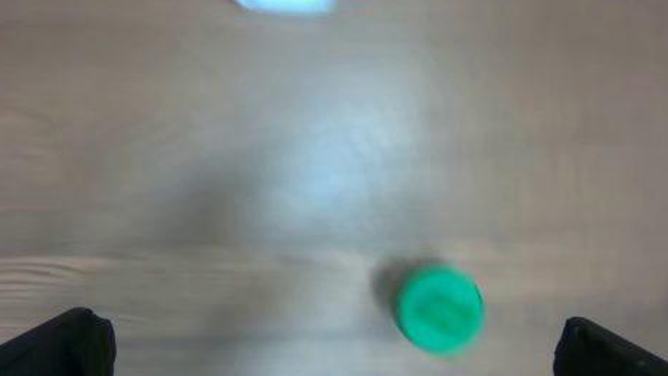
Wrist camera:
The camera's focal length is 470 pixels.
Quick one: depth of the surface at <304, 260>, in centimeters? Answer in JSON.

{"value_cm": 43.0}

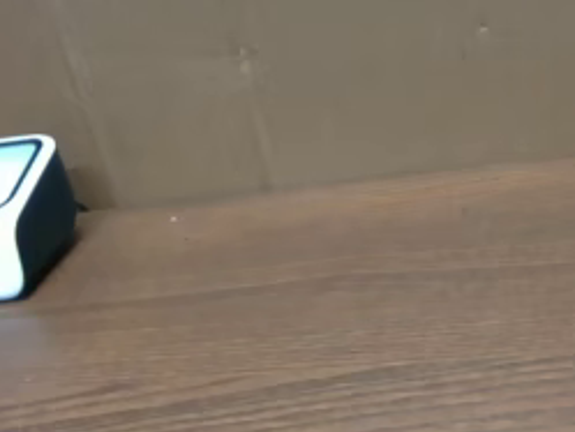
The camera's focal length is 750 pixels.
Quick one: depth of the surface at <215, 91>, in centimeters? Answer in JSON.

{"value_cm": 63.5}

